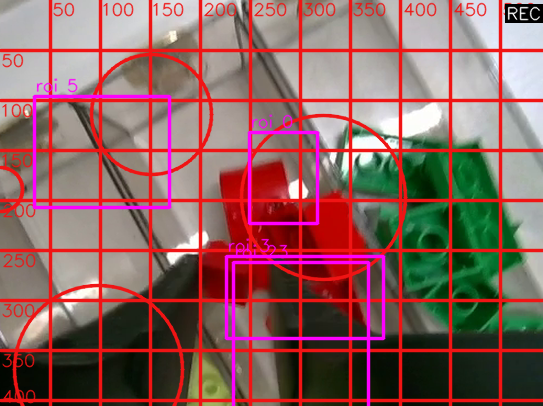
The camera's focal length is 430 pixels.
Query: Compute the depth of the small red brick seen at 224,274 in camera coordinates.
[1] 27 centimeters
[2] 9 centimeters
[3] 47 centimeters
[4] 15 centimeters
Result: 4
